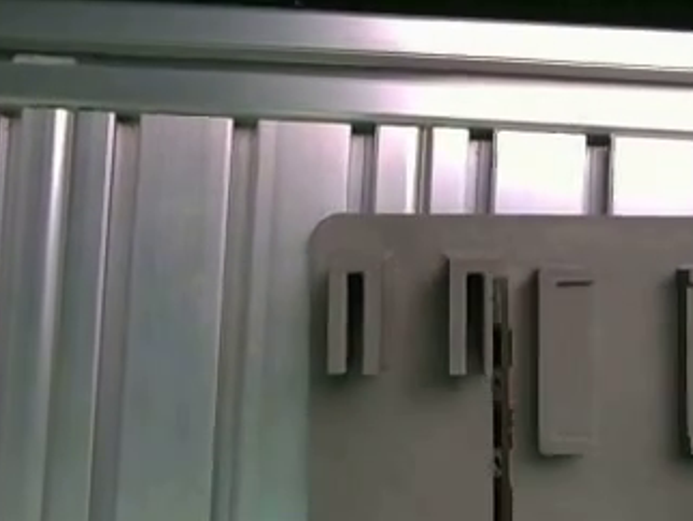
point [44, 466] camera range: 29.4 centimetres
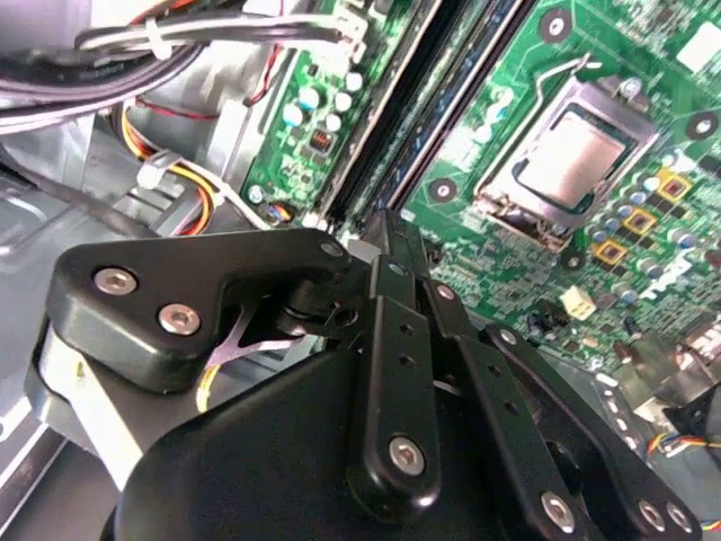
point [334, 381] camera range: 8.2 centimetres
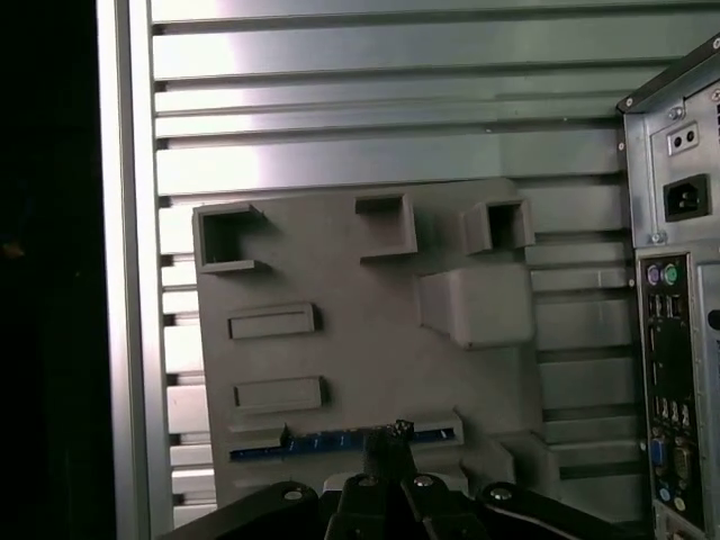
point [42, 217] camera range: 105.4 centimetres
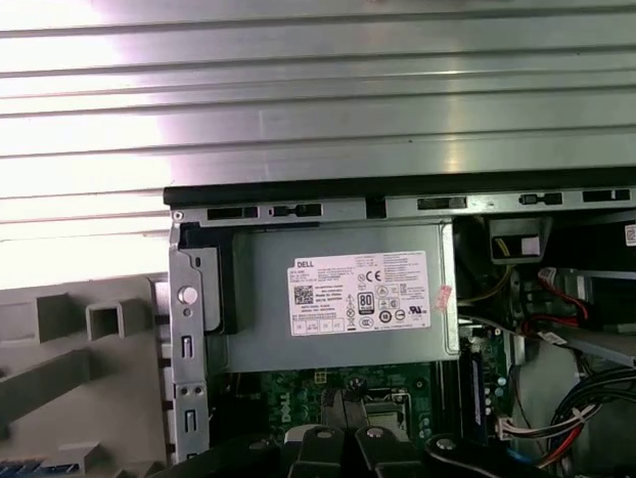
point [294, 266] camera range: 22.3 centimetres
